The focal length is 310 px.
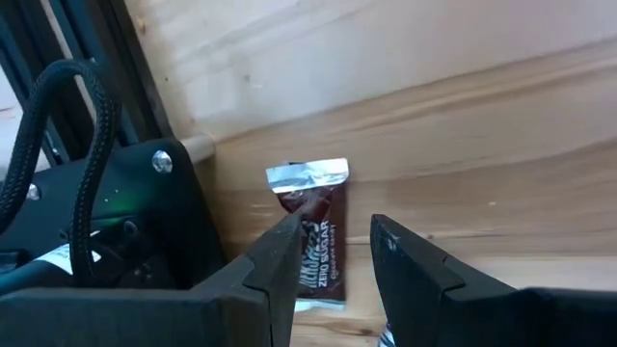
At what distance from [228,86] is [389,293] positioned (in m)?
0.102

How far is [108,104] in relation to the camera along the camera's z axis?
0.357 ft

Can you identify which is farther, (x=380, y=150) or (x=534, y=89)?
(x=380, y=150)

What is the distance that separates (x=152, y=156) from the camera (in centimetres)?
12.8

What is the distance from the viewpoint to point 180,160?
4.97 inches

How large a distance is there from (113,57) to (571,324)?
16.8 cm

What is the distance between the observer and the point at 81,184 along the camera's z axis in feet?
0.355

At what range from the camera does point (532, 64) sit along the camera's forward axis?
0.090 meters

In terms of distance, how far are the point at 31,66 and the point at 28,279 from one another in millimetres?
106

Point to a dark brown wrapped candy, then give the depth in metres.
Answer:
(314, 231), 0.127 metres

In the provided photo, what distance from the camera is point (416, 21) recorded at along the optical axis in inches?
3.86

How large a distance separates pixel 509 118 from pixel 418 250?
5.5 cm

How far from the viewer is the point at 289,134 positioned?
129mm

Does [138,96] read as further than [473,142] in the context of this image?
Yes

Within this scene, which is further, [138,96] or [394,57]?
[138,96]

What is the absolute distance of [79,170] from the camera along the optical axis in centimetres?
14.9

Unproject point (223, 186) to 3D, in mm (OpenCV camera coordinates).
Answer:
(-43, 5, 153)

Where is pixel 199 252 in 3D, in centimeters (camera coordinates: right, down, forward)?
(-5.0, 3.4, 14.0)
